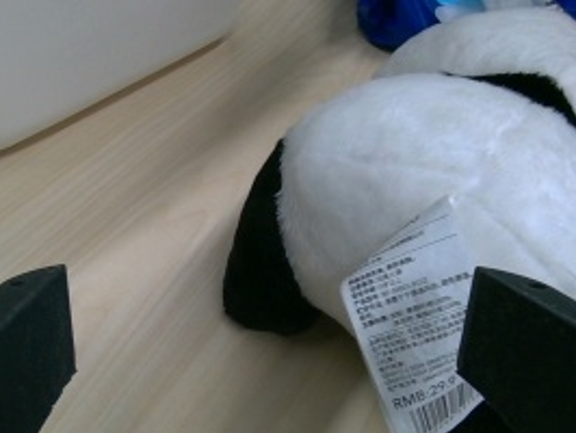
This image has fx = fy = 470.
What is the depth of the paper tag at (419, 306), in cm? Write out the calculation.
Physical size: about 5.4 cm
Edge pixels: (395, 236), (460, 420)
Size in pixels = sqrt((460 - 395)^2 + (420 - 236)^2) = 195 px
Depth = focal length * physical size / size in pixels = 470 * 5.4 / 195 = 13.0 cm
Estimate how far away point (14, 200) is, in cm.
26.4
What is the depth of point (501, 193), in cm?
12.9
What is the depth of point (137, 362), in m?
0.219
